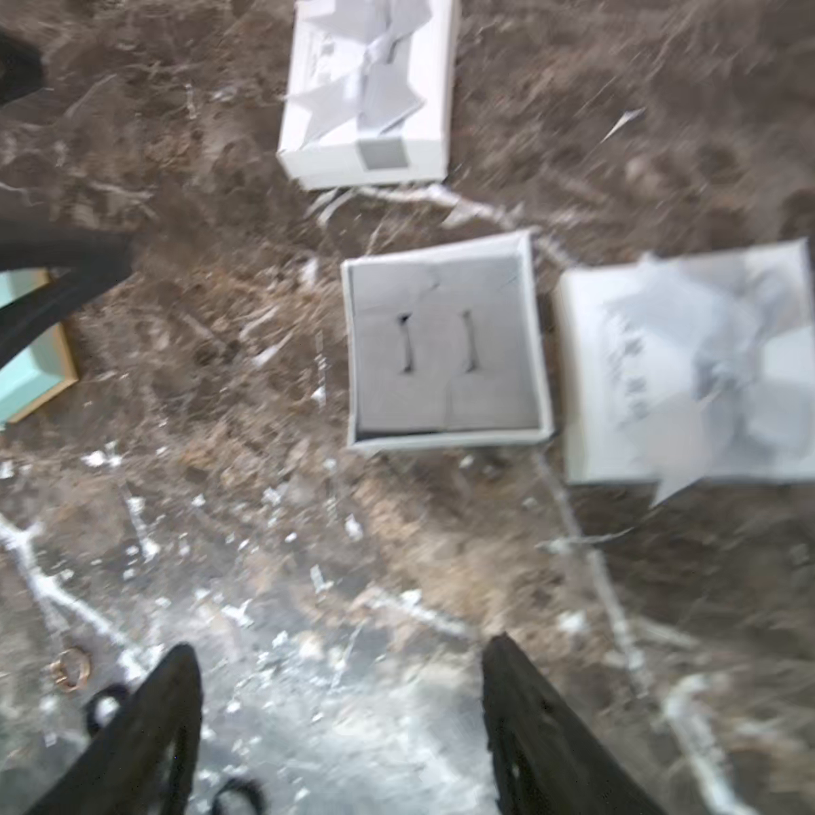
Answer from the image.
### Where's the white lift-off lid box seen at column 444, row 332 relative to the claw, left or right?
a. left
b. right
b.

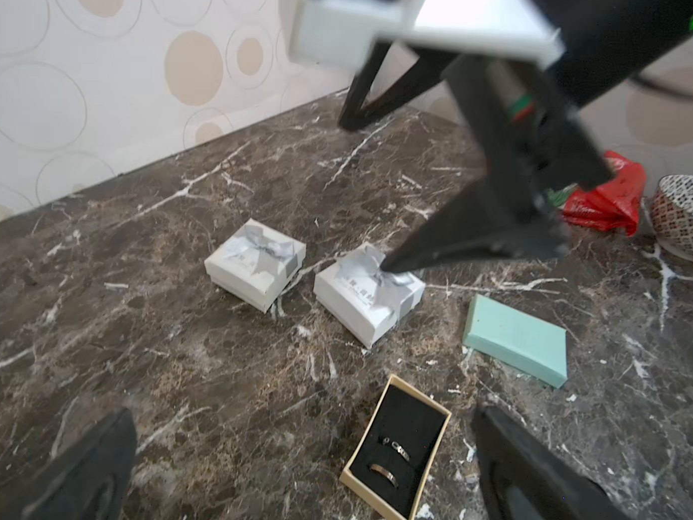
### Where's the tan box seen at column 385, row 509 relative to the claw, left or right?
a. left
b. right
b.

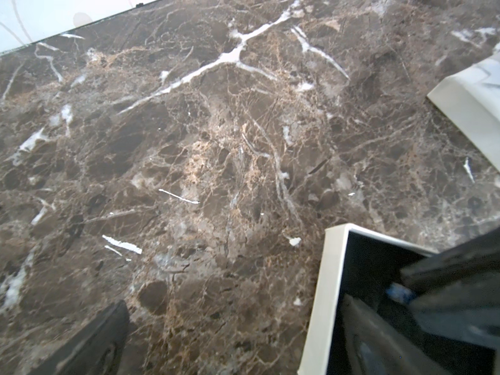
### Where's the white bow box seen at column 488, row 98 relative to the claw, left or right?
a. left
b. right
b.

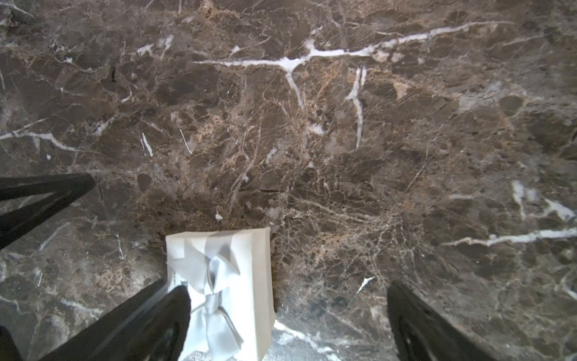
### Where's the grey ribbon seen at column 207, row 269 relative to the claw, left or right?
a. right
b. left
b.

